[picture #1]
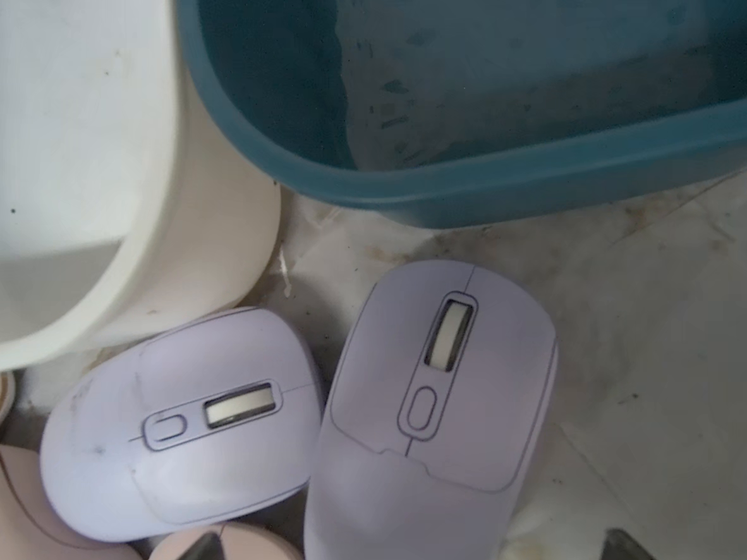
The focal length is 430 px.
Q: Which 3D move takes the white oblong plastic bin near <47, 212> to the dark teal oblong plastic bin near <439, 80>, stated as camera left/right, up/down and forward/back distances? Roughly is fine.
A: 16 cm to the right; 3 cm up; 4 cm back
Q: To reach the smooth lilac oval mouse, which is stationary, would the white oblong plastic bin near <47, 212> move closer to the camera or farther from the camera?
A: closer
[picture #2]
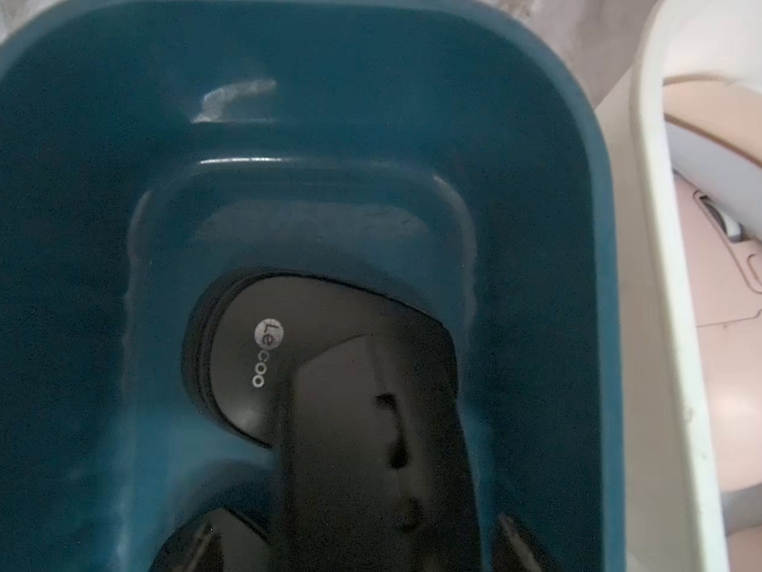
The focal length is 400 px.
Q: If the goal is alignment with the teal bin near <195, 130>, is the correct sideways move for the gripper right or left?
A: left
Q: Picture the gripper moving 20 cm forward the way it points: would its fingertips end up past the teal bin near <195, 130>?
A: yes
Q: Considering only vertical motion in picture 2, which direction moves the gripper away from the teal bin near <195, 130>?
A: down
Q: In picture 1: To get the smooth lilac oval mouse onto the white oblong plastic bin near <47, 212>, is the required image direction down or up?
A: up
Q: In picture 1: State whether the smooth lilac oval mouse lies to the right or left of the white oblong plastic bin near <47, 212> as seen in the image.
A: right
